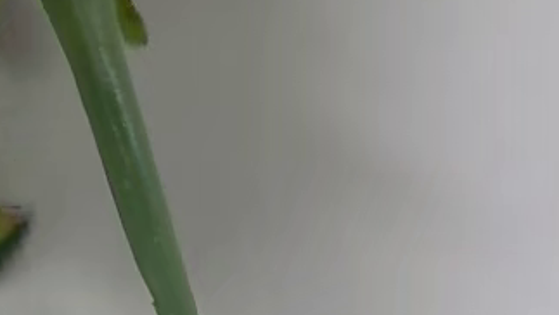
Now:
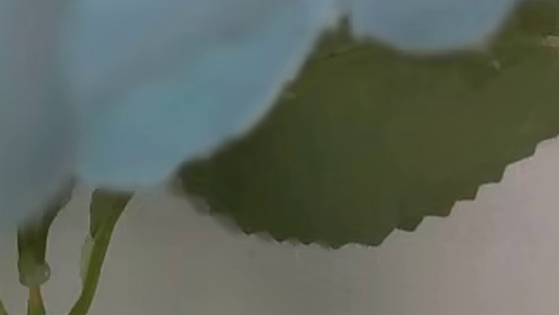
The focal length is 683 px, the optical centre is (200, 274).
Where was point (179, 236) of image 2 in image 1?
out of view
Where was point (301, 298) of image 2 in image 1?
out of view
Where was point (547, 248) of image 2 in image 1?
out of view
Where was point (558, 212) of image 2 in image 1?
out of view
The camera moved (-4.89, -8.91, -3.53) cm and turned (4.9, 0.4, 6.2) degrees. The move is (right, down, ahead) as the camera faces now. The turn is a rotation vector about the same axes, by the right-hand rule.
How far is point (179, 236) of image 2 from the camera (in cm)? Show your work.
Match in image 1: out of view, so can't triangulate
Depth ≈ 13.8 cm
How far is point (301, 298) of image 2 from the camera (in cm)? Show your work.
Match in image 1: out of view, so can't triangulate
Depth ≈ 14.0 cm
